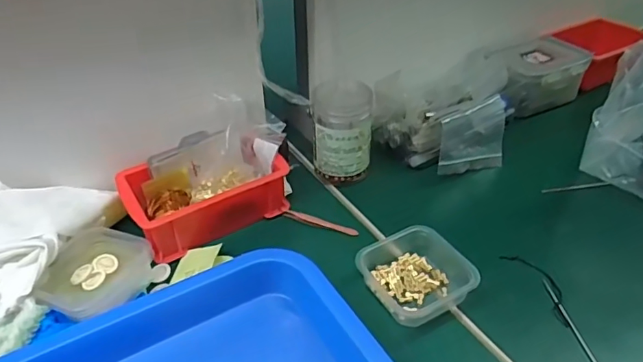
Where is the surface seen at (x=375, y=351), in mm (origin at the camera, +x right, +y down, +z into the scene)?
(37, 117, 342)

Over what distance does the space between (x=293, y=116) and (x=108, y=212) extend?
0.834ft

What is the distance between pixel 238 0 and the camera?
46.1 cm

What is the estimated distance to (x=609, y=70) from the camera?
25.46 inches

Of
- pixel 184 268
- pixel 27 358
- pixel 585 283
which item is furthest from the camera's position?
pixel 585 283

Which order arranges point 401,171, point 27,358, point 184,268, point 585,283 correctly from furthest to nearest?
point 401,171 > point 585,283 > point 184,268 > point 27,358

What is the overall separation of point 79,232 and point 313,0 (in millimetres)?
320

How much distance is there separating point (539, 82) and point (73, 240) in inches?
21.70

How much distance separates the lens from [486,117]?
0.554m

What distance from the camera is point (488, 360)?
0.371 meters

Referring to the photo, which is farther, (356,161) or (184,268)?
(356,161)

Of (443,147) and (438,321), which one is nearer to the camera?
(438,321)

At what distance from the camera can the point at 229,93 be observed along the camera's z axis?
0.494 meters

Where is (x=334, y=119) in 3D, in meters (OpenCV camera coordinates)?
(0.013, -0.064, 0.518)

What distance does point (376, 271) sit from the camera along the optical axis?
0.435m

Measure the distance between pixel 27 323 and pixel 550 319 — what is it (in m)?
0.404

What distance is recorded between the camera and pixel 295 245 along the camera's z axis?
1.616ft

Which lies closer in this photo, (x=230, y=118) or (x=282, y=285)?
(x=282, y=285)

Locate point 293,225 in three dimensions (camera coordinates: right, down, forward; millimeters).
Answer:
(-28, 45, 500)

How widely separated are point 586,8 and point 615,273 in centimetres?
111.8

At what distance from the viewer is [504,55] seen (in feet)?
2.161

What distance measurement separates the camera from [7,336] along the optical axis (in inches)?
14.26

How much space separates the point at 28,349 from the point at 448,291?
326 millimetres
